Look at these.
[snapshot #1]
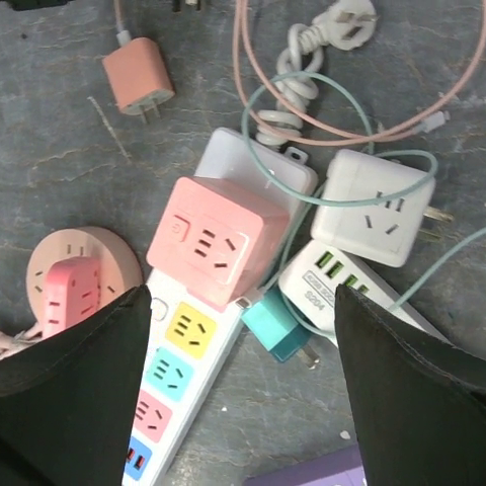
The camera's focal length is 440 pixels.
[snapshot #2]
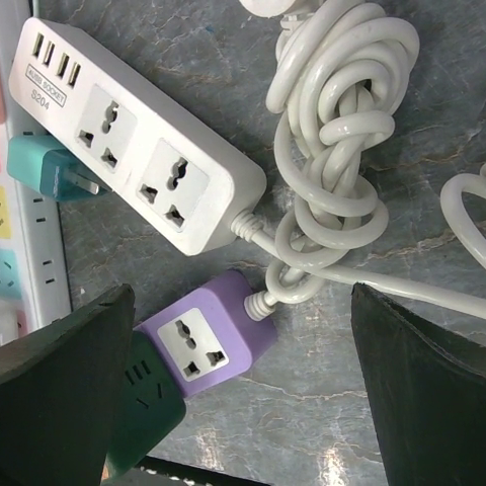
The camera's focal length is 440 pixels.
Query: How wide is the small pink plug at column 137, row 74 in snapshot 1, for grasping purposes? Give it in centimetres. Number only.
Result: 4.6
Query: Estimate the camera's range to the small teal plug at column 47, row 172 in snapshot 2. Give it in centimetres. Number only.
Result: 23.8
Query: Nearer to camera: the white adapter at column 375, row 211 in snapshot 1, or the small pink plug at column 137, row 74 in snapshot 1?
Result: white adapter
